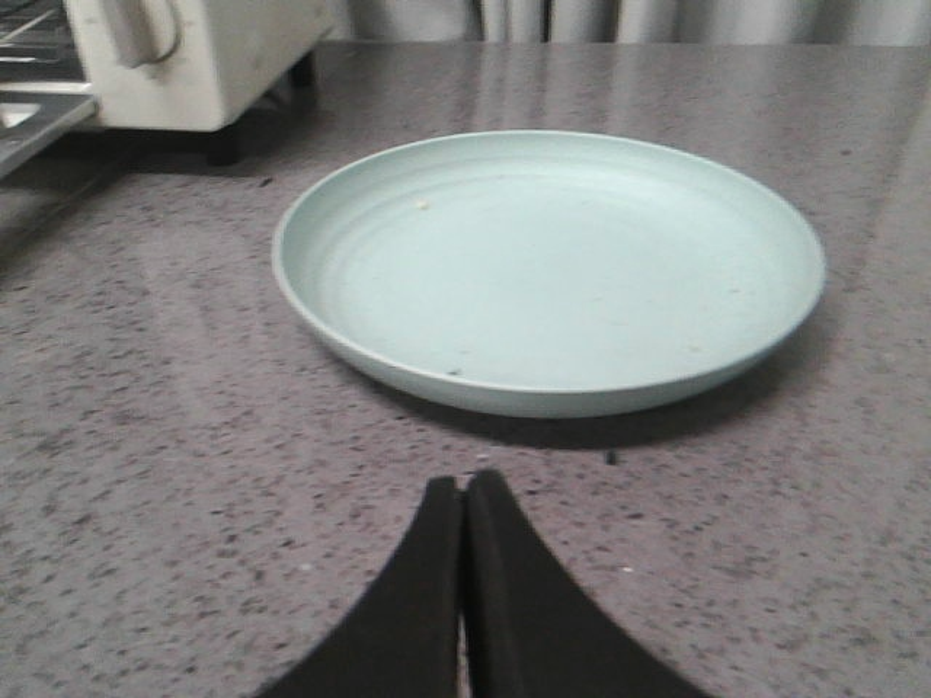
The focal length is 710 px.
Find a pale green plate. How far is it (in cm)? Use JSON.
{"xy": [547, 262], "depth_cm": 29.7}
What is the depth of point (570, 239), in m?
0.31
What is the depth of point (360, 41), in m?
0.61
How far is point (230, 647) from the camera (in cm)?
16.2
